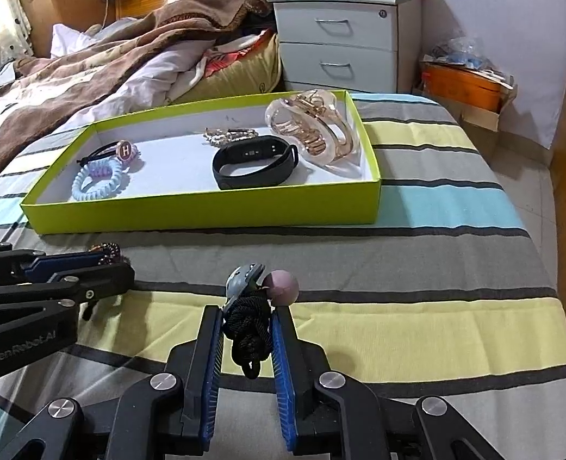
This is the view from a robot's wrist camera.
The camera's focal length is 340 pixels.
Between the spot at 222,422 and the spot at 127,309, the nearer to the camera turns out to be the spot at 222,422.
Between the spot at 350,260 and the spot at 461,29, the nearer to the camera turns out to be the spot at 350,260.
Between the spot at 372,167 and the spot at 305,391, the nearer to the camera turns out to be the spot at 305,391.
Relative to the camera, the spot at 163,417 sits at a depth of 2.5 inches.
